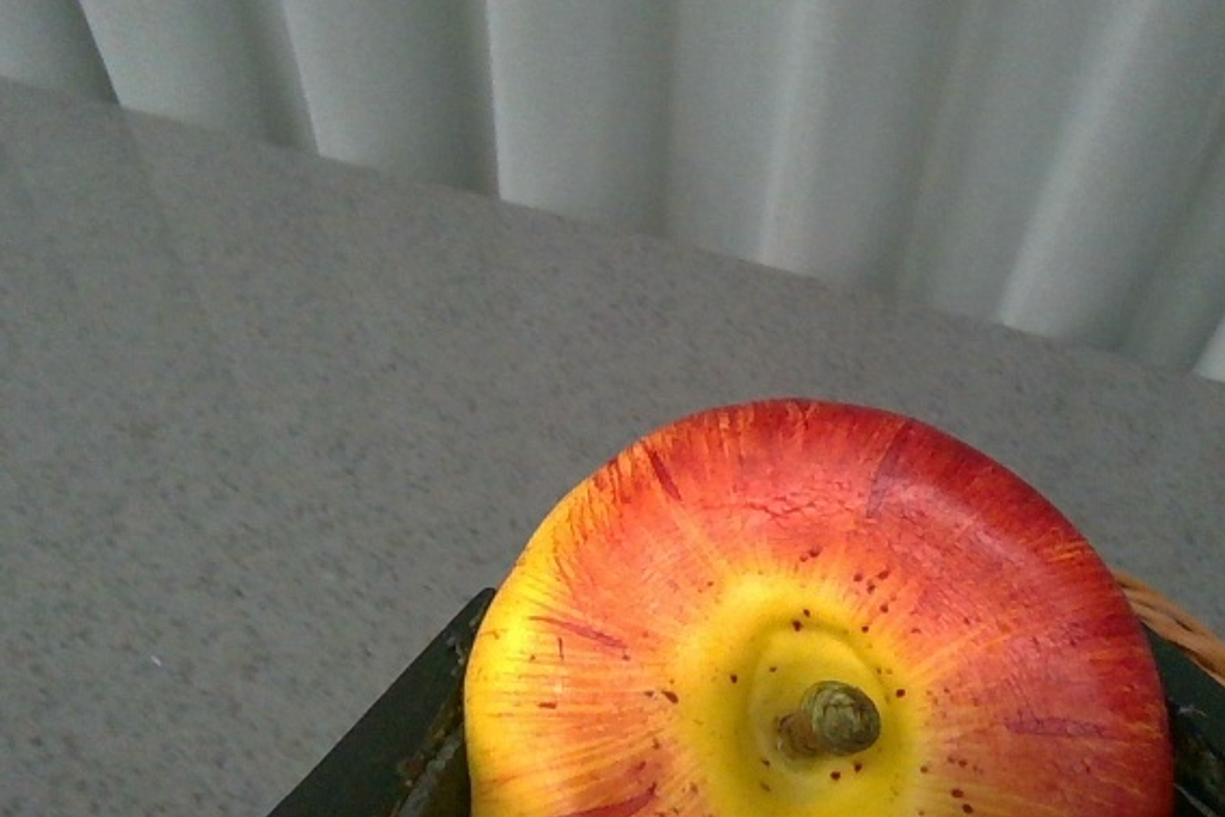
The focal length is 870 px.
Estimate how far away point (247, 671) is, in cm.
27.6
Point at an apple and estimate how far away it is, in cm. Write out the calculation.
Position in the image: (804, 671)
Edge pixels: (469, 662), (1152, 662)
Span in pixels = 1152 - 469 = 683 px
True span ≈ 5.7 cm
Depth = focal length × true span / span in pixels = 870 × 5.7 / 683 = 7.3 cm
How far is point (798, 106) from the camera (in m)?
0.42
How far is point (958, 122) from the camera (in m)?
0.44
